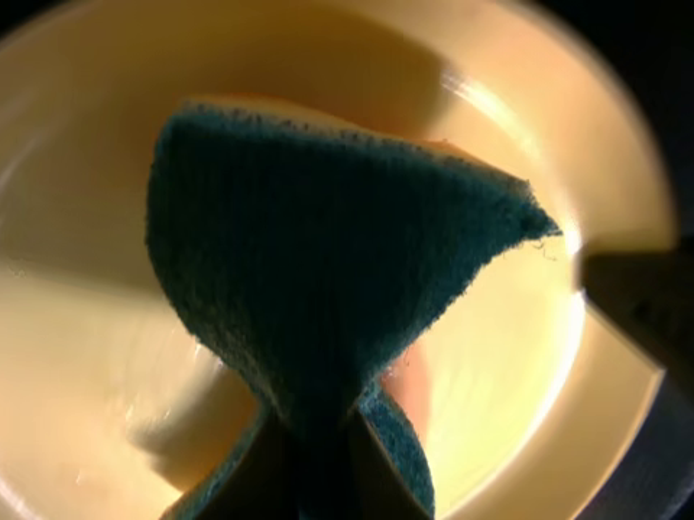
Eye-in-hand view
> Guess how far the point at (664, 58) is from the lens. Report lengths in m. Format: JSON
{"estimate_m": 0.120}
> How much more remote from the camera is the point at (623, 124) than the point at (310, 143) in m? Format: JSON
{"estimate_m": 0.051}
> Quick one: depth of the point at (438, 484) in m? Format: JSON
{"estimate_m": 0.157}
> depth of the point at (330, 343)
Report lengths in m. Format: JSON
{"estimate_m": 0.075}
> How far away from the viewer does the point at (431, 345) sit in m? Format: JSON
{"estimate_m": 0.135}
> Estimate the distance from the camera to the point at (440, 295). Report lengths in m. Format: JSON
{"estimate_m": 0.079}
